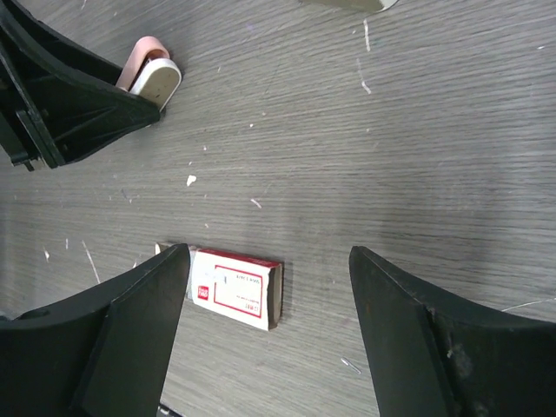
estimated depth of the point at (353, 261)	0.149 meters.
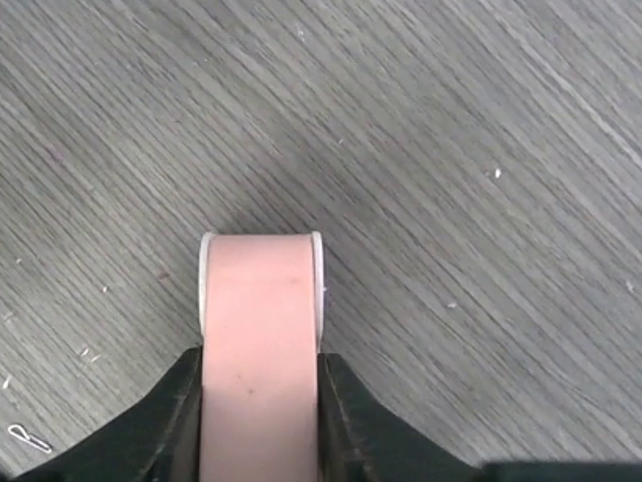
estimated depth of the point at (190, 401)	0.106 meters.
